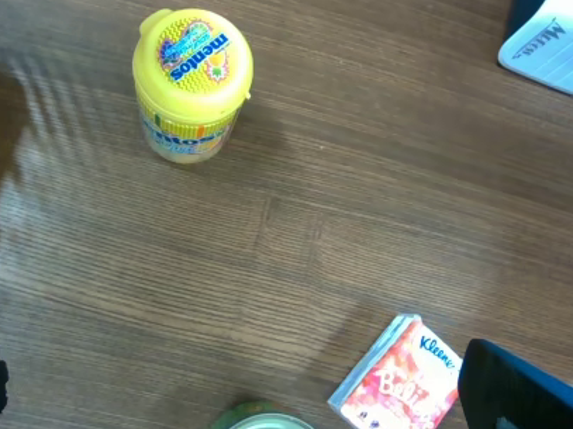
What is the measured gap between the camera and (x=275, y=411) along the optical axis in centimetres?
24.7

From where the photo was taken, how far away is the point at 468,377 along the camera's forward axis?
0.321 ft

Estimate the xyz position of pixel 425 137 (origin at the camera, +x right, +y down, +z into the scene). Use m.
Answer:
(0.097, -0.055, 0.336)

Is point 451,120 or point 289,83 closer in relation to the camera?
point 289,83

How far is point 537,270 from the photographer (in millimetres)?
339

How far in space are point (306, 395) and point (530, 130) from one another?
0.253 metres

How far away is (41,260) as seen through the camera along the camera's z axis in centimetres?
25.6

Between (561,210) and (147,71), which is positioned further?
(561,210)

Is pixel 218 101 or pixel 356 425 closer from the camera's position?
pixel 218 101

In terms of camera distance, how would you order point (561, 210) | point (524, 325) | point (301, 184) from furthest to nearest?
point (561, 210)
point (524, 325)
point (301, 184)

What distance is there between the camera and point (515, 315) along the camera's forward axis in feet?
1.079

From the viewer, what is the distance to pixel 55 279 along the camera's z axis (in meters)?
0.257

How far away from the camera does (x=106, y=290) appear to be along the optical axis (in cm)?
26.3

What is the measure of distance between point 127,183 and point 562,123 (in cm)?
32.4

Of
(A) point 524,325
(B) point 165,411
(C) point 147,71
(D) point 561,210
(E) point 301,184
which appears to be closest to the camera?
(C) point 147,71

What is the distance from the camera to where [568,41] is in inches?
12.76

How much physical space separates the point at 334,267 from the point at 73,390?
17.3 centimetres

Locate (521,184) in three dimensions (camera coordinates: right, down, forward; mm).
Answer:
(168, -21, 349)

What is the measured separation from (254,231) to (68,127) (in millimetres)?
135

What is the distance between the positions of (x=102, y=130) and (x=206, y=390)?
0.568 ft

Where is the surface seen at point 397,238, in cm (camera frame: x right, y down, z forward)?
(7.3, 1.6, 31.7)

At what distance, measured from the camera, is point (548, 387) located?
76 millimetres

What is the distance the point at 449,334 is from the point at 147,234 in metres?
0.207
